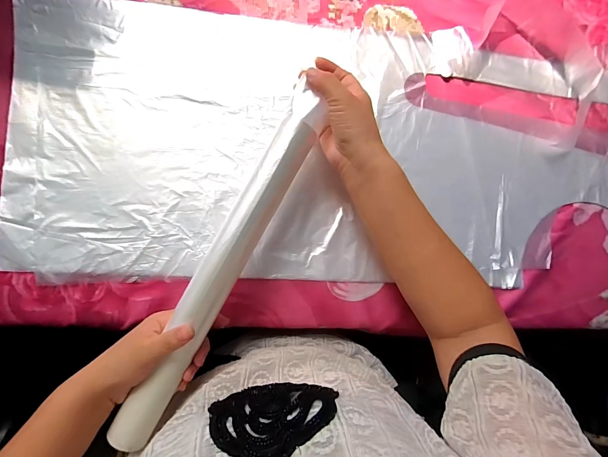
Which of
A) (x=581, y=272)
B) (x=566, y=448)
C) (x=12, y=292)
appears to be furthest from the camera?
(x=581, y=272)

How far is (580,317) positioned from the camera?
407 millimetres

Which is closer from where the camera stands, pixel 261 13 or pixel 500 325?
pixel 500 325

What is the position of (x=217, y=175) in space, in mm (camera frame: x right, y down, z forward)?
(-101, -62, 377)

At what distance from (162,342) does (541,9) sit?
1.993 ft

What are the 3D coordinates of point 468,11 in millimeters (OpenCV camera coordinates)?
(214, -282, 413)

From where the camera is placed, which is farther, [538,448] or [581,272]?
[581,272]

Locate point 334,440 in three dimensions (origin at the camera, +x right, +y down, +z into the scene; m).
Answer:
(0.022, 0.150, 0.224)

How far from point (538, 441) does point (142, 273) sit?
386 mm

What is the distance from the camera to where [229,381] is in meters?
0.313

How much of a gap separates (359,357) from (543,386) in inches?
8.03

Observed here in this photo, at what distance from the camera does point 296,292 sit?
37.9 centimetres

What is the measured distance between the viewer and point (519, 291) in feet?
1.290

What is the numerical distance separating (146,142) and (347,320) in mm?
313

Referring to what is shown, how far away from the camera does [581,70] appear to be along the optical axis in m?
0.400

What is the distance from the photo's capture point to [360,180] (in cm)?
31.0

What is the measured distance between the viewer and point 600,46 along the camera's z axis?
1.388 ft

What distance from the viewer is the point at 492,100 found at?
0.409 meters

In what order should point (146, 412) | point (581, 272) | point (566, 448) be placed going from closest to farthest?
point (566, 448), point (146, 412), point (581, 272)

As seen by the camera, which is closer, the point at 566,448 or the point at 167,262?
the point at 566,448

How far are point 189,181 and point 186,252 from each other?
8.2 cm

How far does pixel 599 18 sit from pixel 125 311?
0.716 m

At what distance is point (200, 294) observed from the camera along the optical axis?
1.033 feet
